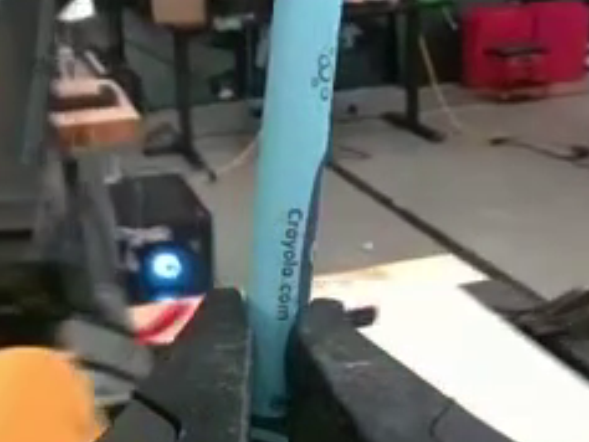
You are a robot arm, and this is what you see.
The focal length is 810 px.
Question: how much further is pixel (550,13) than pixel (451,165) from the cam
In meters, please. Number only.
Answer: 1.01

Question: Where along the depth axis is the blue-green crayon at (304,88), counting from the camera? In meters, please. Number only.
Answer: 0.10

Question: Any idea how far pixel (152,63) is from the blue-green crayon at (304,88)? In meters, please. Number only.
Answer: 4.89

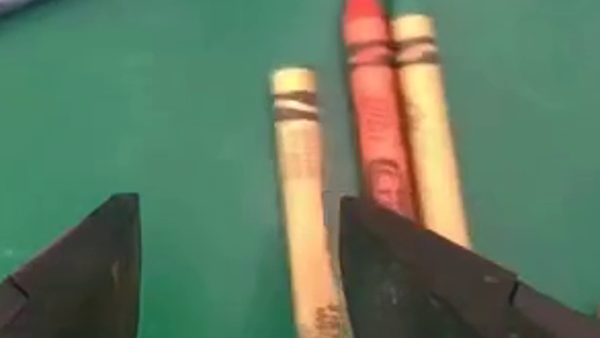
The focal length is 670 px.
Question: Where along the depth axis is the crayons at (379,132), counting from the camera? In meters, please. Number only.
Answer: 0.14

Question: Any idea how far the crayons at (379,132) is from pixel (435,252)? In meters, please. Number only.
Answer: 0.06

